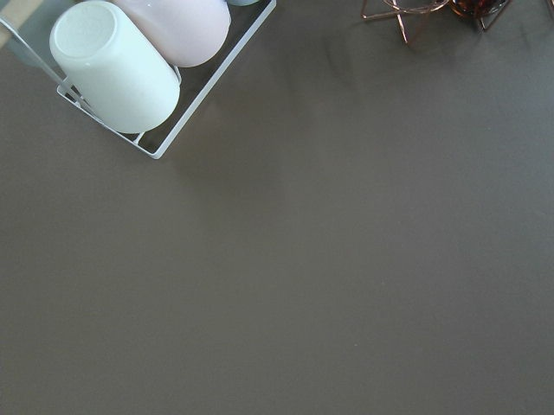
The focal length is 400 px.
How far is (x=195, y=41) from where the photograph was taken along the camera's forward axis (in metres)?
0.33

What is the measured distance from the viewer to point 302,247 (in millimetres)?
410

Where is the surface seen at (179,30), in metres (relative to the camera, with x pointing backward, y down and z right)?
(-0.317, -0.142, -0.077)

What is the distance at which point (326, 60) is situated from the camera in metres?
0.46

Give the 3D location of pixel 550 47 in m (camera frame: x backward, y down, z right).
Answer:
(-0.462, -0.187, 0.315)

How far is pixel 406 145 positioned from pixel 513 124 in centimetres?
12.3

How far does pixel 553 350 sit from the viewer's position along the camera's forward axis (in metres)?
0.39

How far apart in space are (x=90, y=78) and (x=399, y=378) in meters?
0.37

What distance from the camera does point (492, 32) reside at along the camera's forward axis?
46.5cm

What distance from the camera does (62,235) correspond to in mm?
411

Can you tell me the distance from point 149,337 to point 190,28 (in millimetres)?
283

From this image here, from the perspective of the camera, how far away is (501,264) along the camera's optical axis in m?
0.41

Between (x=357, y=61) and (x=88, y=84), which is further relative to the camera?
(x=357, y=61)

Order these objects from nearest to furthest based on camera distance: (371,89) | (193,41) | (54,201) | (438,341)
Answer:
1. (193,41)
2. (438,341)
3. (54,201)
4. (371,89)

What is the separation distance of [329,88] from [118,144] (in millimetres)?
238

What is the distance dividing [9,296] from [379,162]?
400mm

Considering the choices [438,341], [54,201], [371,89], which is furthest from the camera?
[371,89]

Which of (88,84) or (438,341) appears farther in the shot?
(438,341)

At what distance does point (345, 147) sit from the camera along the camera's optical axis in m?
0.43

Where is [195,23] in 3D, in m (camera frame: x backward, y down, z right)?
(-0.321, -0.149, -0.066)

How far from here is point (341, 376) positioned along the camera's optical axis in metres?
0.38

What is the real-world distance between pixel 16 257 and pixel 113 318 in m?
0.12

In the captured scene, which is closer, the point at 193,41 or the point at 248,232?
the point at 193,41
